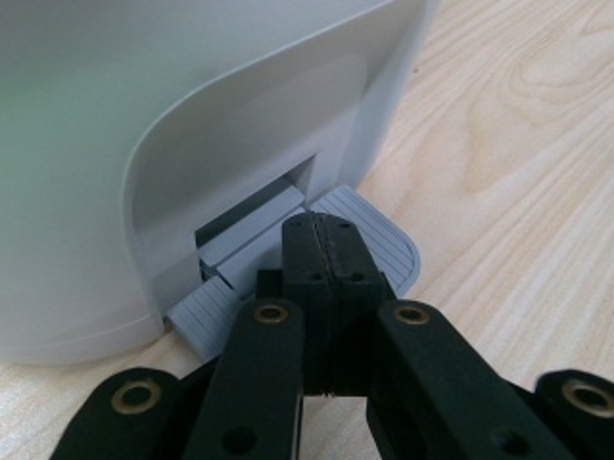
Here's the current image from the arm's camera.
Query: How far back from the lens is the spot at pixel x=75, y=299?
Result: 7.3 centimeters
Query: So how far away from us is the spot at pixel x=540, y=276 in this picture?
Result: 13.8 centimeters
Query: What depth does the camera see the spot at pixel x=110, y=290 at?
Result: 7.6 centimeters
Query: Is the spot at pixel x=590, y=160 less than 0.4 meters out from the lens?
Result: yes
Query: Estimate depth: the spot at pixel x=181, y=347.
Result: 11.0 centimeters
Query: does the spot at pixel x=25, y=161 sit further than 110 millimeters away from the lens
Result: no
